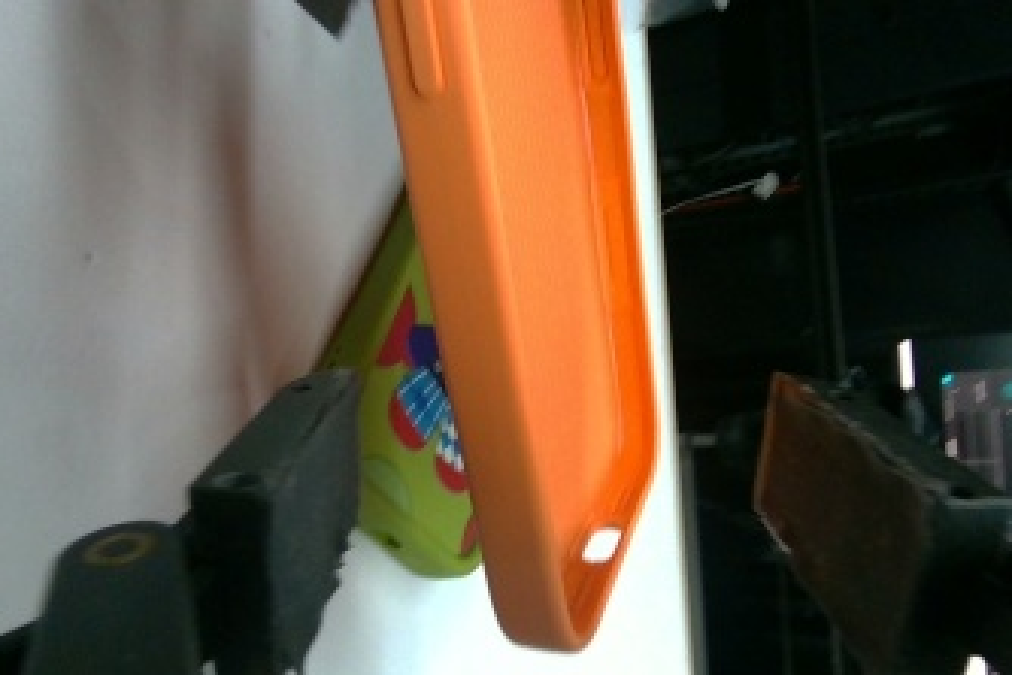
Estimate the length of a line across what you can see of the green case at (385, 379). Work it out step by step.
True span: about 8.1 cm
Endpoints: (364, 274), (425, 573)
Span in pixels = sqrt((425 - 364)^2 + (573 - 274)^2) = 305 px
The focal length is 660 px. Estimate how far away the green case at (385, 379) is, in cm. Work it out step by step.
Distance = focal length * true span / span in pixels = 660 * 8.1 / 305 = 17.5 cm
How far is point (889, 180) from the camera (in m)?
1.300
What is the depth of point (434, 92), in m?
0.075
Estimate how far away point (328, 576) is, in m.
0.082
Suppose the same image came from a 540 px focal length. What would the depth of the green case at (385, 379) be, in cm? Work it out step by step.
Distance = focal length * true span / span in pixels = 540 * 8.1 / 305 = 14.3 cm
